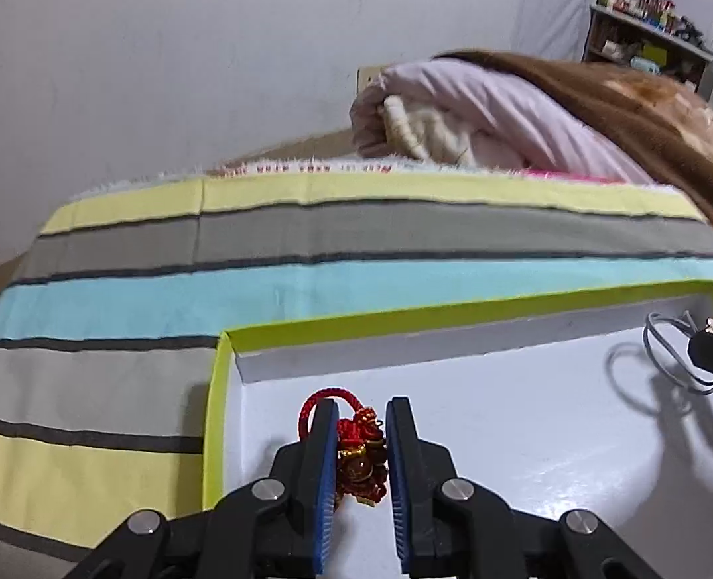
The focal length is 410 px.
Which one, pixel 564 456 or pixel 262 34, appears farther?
pixel 262 34

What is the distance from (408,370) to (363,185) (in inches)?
5.73

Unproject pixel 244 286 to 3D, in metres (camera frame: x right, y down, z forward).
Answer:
(-0.057, -0.002, 0.204)

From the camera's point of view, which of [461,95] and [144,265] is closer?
[144,265]

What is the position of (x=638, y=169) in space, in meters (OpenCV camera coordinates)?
(0.335, -0.147, 0.388)

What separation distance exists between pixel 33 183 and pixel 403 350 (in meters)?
1.11

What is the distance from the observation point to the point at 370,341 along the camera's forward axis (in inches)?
6.32

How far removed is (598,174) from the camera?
39.3cm

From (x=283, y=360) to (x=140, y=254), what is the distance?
128 millimetres

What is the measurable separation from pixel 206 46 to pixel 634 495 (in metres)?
1.14

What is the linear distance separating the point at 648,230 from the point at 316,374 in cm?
27.6

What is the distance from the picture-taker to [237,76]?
3.182ft

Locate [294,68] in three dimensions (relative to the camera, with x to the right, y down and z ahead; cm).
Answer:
(-17.8, -64.0, 104.7)

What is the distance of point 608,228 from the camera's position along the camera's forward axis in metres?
0.26

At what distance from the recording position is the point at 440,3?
113.7 centimetres

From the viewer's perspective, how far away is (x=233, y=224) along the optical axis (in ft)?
0.79

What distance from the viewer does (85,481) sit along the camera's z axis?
125 mm

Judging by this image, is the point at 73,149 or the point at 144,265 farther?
the point at 73,149

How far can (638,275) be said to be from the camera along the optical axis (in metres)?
0.22

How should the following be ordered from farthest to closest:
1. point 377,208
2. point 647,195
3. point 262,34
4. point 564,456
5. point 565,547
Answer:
1. point 262,34
2. point 647,195
3. point 377,208
4. point 564,456
5. point 565,547

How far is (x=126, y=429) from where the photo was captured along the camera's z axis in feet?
0.47

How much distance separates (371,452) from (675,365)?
7.17 inches

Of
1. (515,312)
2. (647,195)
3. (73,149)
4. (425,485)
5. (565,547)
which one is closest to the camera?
(565,547)
